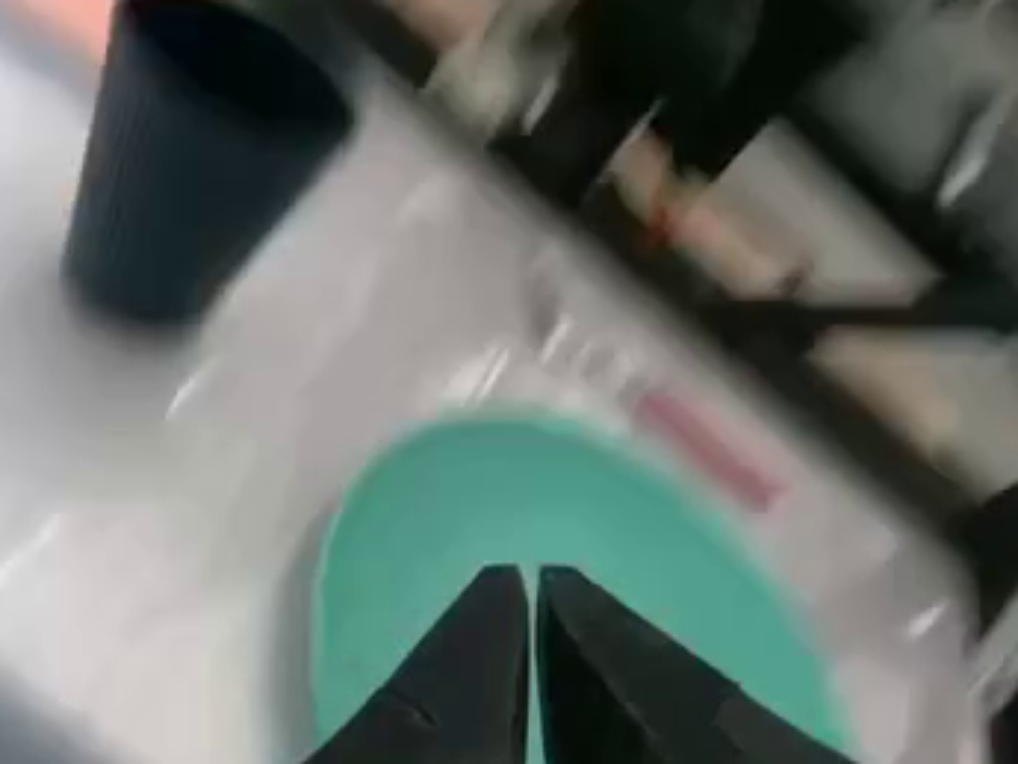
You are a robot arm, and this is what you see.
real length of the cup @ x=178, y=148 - 110 millimeters
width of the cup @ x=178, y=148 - 70 millimeters
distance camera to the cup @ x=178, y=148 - 279 millimeters
